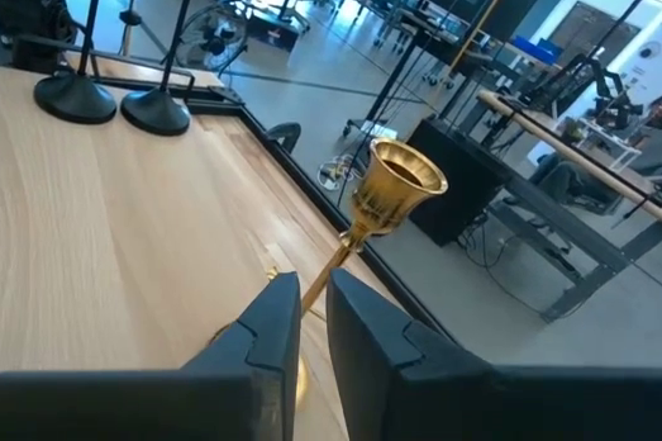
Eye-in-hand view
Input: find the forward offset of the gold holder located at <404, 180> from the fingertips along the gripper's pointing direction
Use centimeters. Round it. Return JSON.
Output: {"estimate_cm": 5}
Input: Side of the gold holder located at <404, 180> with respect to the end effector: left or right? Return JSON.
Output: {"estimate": "right"}
